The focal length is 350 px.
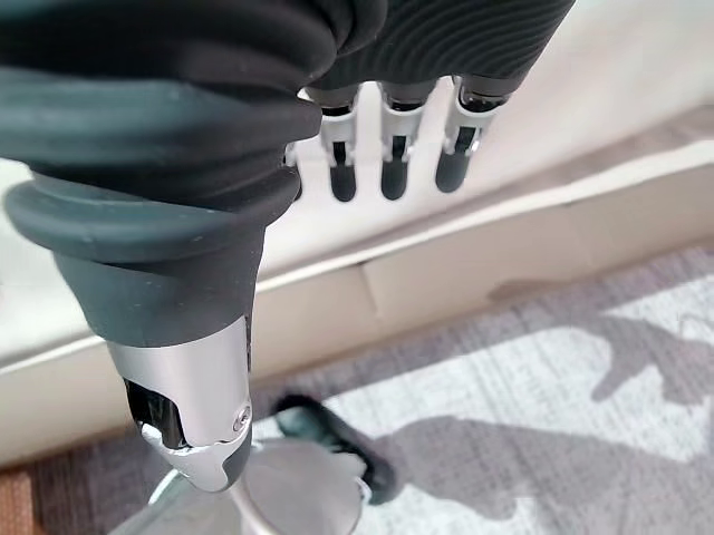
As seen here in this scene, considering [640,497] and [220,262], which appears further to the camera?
[640,497]

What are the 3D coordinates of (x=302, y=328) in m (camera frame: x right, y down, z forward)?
(-0.039, 0.043, 0.346)

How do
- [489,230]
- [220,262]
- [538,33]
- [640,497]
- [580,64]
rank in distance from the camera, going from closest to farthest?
1. [220,262]
2. [538,33]
3. [580,64]
4. [489,230]
5. [640,497]

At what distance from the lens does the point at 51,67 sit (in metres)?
0.04

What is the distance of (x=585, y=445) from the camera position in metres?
0.52

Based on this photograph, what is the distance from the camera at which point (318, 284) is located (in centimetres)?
34.3

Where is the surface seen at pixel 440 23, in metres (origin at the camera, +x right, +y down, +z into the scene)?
(0.024, -0.064, 0.086)

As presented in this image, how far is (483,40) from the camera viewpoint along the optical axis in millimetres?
92

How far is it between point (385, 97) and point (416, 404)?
497 millimetres

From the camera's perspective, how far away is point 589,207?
364 mm

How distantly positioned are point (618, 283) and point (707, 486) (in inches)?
12.41

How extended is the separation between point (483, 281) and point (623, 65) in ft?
0.66

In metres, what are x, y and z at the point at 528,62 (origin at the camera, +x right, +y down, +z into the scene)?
(0.056, -0.066, 0.105)

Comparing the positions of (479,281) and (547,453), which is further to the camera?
(547,453)

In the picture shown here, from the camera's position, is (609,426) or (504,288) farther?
(609,426)

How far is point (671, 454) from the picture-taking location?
0.51 m

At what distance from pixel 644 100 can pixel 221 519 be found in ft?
1.40

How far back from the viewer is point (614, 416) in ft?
1.73

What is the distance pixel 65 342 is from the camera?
32.0 centimetres

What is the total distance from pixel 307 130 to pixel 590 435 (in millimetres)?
638

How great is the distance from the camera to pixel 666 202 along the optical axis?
0.37m

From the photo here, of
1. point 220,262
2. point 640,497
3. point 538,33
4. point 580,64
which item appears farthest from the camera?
point 640,497

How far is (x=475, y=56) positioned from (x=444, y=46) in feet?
0.04
